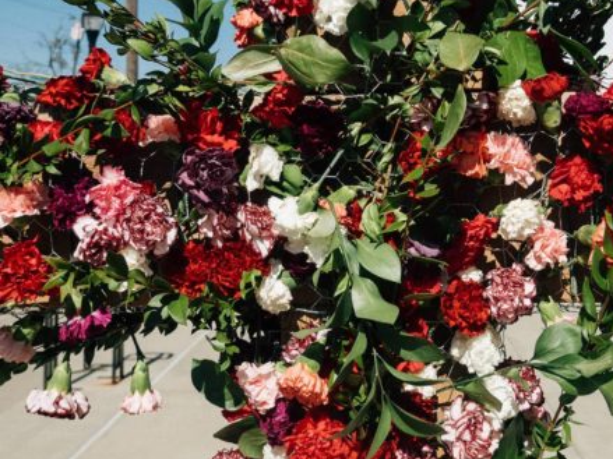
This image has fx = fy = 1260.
How far is the deep purple carnation at column 208, row 177 from the point at column 327, row 243? In feet, please.
0.4

Depth of the deep purple carnation at column 208, row 177 from the viewer? In feet, please.
4.0

Let me know the depth of the point at column 253, row 286. In feet, please.
4.1

Say the depth of the point at column 210, row 274. In feet, please.
4.1

